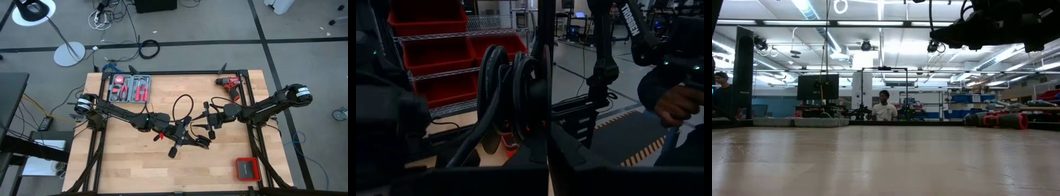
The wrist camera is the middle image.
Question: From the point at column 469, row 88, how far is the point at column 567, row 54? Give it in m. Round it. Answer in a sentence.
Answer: The estimated distance from the point at column 567, row 54 to the point at column 469, row 88 is 3.2 metres.

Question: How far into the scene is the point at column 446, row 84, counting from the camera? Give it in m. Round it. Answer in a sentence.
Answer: Looking through the camera, the point at column 446, row 84 is about 1.7 metres away.

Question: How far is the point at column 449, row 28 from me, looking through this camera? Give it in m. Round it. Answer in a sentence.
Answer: The distance from the camera to the point at column 449, row 28 is 1.5 metres.

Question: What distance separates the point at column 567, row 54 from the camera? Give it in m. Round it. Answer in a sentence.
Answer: The point at column 567, row 54 is at a depth of 4.4 metres.

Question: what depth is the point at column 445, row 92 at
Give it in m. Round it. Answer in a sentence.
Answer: The point at column 445, row 92 has a depth from the camera of 1.7 metres.

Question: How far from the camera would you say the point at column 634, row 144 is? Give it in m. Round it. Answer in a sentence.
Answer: The point at column 634, row 144 has a depth from the camera of 1.6 metres.

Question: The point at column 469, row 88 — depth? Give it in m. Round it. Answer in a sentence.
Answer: Seen from the camera, the point at column 469, row 88 lies at a depth of 1.8 metres.

